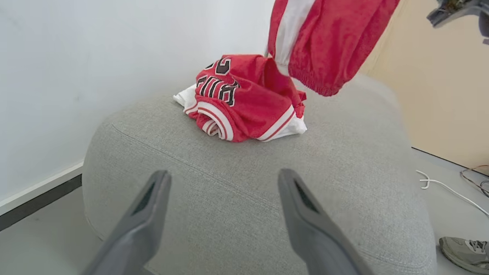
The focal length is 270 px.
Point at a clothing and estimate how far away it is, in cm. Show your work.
Location: (243, 99)
Endpoints: (239, 54), (240, 141)
Apparent size = sqrt((240 - 239)^2 + (141 - 54)^2) = 87 px
True size ≈ 12.5 cm
Distance = focal length * true size / apparent size = 270 * 12.5 / 87 = 38.8 cm
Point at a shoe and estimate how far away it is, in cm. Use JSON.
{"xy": [465, 252], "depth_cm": 75.1}
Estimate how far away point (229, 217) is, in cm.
34.7
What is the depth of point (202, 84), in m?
0.40
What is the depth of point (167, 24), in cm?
77.2
